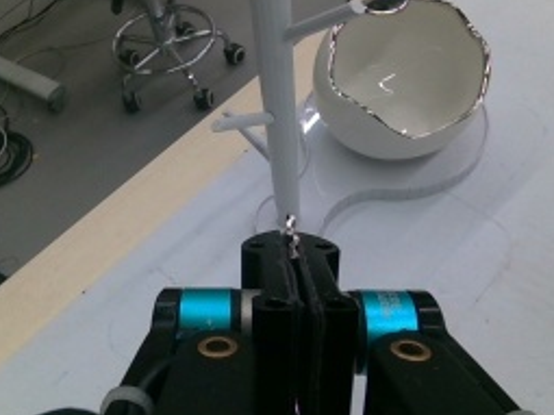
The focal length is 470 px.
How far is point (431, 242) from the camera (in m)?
0.382
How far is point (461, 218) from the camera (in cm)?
39.0
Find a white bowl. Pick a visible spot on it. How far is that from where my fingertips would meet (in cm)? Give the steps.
Where the fingertips would meet: at (281, 281), depth ≈ 11.4 cm
White bowl: at (403, 61), depth ≈ 41.0 cm
Forward = object depth - fingertip depth = 41.0 - 11.4 = 29.6 cm
Right of the fingertips ≈ 13.1 cm
Down from the fingertips ≈ -17.1 cm
Distance = √(forward² + right² + down²) = √(29.6² + 13.1² + (-17.1)²) = 36.6 cm
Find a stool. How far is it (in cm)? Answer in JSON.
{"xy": [161, 40], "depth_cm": 138.2}
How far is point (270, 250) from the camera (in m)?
0.114
